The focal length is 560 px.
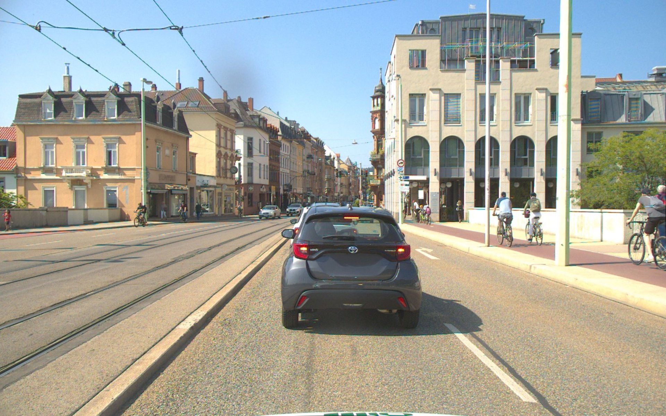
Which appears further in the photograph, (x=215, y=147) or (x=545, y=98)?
(x=215, y=147)

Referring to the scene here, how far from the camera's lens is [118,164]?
47788 millimetres

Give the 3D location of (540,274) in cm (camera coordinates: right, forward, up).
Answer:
(464, 1285, -153)

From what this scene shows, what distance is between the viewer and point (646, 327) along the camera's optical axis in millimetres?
7336

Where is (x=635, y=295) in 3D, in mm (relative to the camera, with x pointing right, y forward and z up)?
(4788, 9018, -1397)

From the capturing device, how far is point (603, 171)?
152 feet

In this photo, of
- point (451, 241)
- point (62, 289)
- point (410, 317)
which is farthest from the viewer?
point (451, 241)

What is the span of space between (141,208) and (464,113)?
26.1 m

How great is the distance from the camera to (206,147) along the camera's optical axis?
67.2m

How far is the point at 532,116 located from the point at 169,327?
43596mm

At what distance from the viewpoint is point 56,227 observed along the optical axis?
3683 centimetres

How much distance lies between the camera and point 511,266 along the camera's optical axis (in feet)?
48.0

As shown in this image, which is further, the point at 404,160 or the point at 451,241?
the point at 404,160

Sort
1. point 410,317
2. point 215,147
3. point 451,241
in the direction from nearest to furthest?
point 410,317 < point 451,241 < point 215,147

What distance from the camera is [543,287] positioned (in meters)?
10.9

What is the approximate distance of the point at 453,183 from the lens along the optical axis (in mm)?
54862

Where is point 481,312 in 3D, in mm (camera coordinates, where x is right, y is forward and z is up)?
(2103, 8210, -1509)

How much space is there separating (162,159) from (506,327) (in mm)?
48675

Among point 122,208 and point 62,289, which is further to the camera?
point 122,208

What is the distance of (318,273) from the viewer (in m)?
6.66

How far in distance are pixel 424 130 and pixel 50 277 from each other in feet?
123

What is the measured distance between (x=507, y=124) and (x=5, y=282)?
40878 mm

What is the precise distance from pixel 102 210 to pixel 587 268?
4058cm
